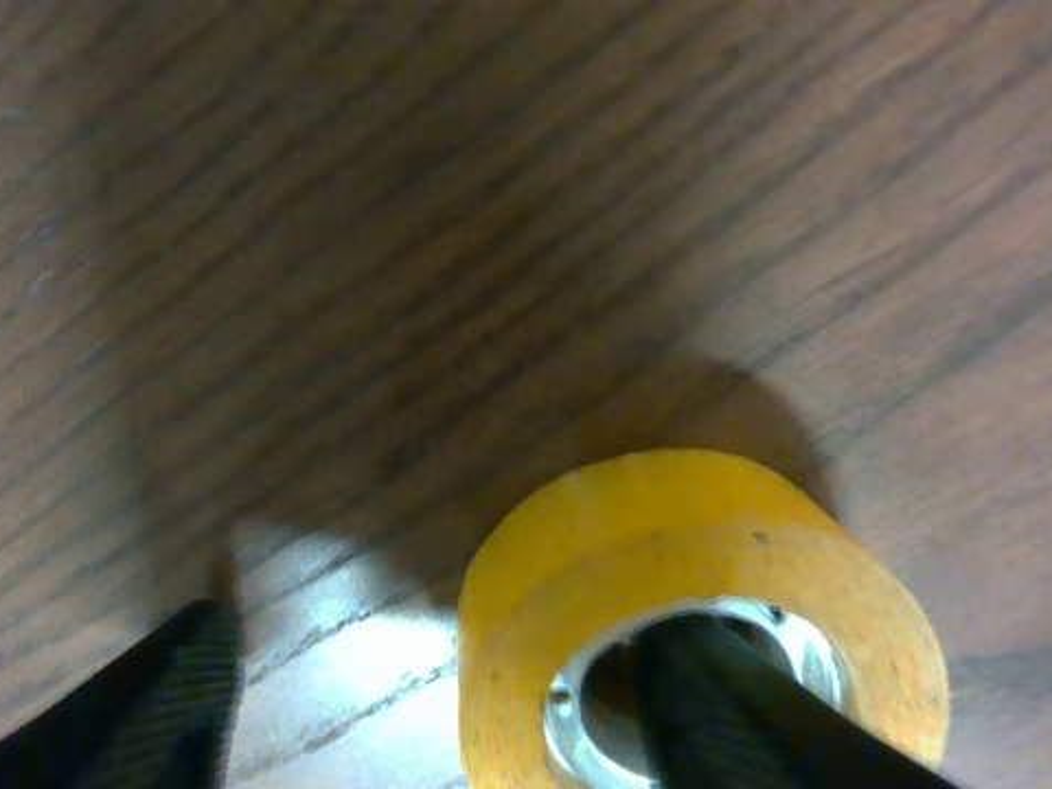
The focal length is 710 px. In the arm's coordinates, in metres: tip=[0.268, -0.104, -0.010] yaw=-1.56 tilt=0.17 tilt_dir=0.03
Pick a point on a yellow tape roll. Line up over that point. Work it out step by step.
Yellow tape roll: pixel (656, 529)
Where the gripper would land: (433, 631)
Gap right in the picture ≈ 0.024 m
Gap up in the picture ≈ 0.025 m
Picture right, in the arm's axes = (cos(yaw), sin(yaw)) = (cos(-1.56), sin(-1.56)) = (0.011, -1.000)
Picture up, in the arm's axes = (-sin(yaw), cos(yaw)) = (1.000, 0.011)
Move = gap right * picture right + gap up * picture up = 0.024 * (0.011, -1.000) + 0.025 * (1.000, 0.011) = (0.025, -0.024) m
New position = tip + move = (0.268, -0.104) + (0.025, -0.024) = (0.293, -0.128) m
Length of the move = sqrt(0.025^2 + (-0.024)^2) = 0.035 m
Lined up before moving (within 0.02 m)? 0.035 >= 0.02, so no
